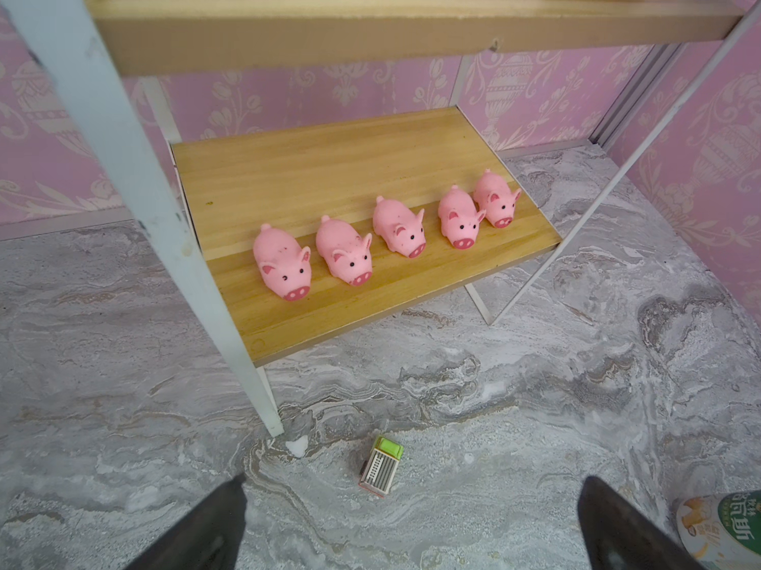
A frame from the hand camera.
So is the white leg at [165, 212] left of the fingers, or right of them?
Left
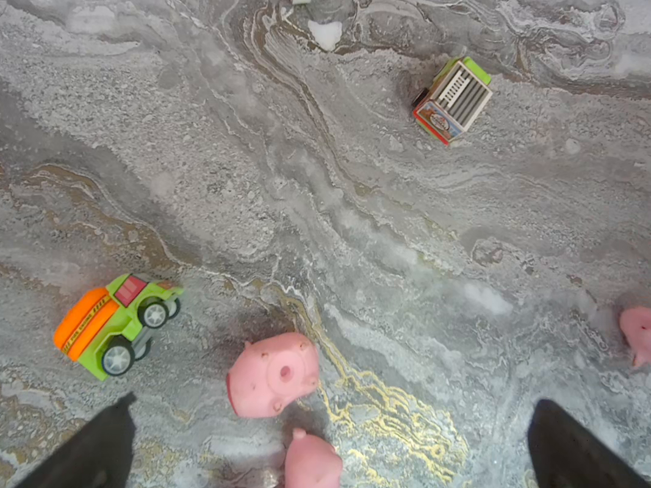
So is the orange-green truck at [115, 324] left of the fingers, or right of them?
Left
